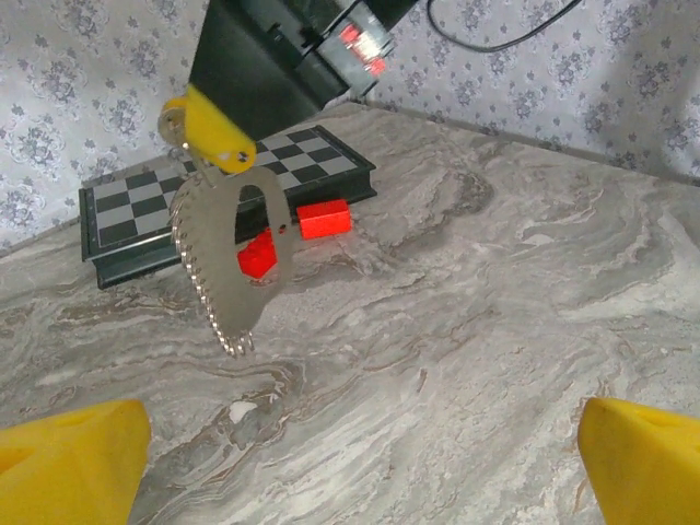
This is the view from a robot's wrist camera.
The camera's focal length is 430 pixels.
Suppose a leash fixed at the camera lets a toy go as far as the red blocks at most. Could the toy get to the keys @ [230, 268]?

yes

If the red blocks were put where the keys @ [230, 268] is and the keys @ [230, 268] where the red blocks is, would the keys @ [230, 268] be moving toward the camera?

no

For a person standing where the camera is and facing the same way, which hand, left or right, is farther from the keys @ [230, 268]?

right

